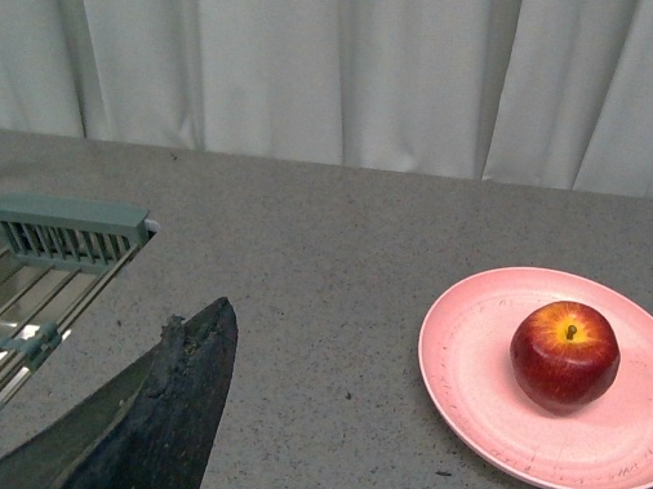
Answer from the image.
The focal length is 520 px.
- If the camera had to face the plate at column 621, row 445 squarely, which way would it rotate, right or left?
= right
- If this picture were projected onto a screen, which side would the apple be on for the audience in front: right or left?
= right
